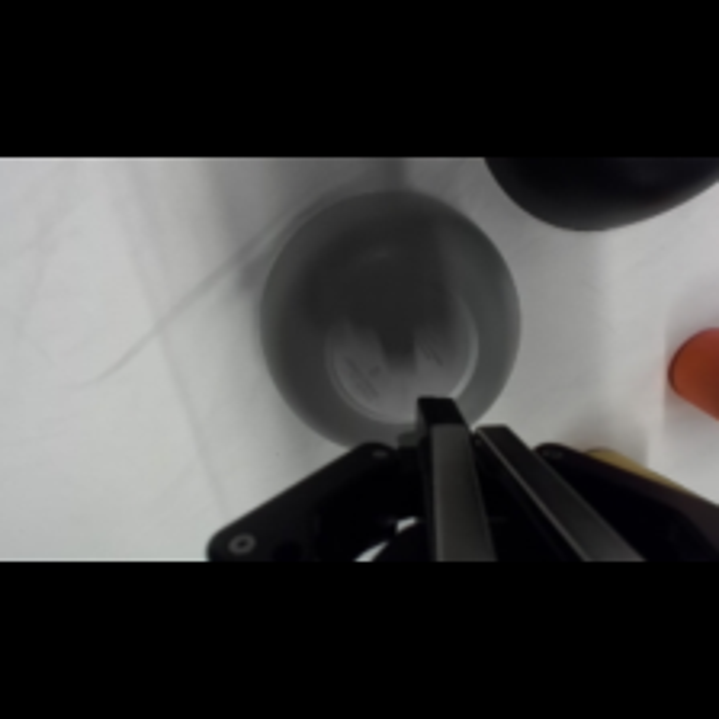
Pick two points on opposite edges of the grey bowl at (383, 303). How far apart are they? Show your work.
Real span: about 15.4 cm
Edge pixels: (263, 346), (513, 286)
Span in the image = sqrt((513 - 263)^2 + (346 - 286)^2) = 257 px
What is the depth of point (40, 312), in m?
0.26
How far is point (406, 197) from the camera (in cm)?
23.8
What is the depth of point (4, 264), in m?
0.25
